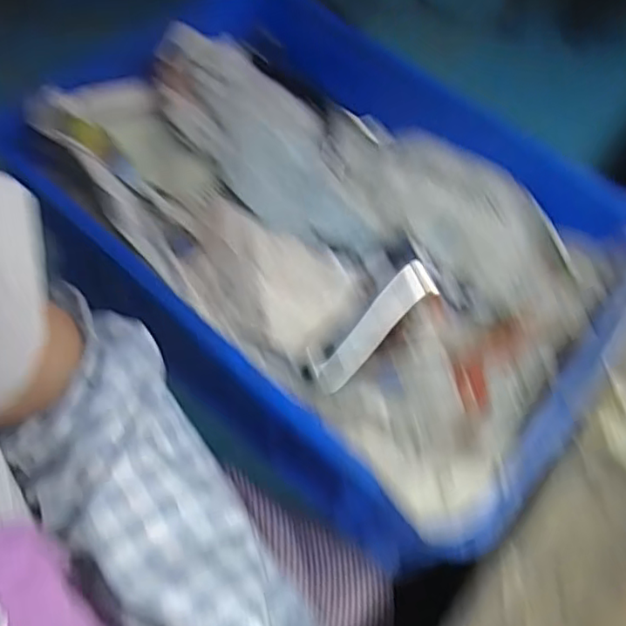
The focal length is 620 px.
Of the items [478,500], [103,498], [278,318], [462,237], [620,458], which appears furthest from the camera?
[462,237]

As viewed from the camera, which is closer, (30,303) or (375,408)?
(30,303)

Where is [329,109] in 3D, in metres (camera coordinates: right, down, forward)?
(0.017, -0.219, 0.666)

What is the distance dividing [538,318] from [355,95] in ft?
1.44

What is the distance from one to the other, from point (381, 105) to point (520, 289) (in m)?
0.40

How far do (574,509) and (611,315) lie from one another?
0.17 metres

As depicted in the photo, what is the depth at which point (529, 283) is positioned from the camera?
1.824 ft

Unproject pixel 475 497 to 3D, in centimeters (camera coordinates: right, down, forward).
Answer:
(10.5, 11.9, 39.7)

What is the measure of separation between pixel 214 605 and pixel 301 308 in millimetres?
278

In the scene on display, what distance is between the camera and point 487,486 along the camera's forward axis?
1.329 feet

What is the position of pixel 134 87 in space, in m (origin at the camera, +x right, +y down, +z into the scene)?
(-0.176, -0.222, 0.618)

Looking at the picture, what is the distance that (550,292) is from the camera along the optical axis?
546 millimetres

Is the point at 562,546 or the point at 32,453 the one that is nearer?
the point at 32,453

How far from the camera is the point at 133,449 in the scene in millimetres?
325

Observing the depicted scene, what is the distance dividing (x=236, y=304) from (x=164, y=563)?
0.26 metres

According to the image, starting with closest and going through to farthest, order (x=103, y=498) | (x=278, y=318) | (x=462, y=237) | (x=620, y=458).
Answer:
(x=103, y=498) → (x=620, y=458) → (x=278, y=318) → (x=462, y=237)

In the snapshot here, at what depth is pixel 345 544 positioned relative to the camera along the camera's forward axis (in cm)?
58.1

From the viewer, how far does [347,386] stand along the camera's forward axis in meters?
0.50

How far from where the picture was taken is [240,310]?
529 millimetres

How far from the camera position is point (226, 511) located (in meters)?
0.34

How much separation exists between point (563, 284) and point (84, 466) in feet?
1.39

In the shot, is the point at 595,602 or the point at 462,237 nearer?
the point at 595,602

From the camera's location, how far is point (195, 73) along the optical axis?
0.64 meters
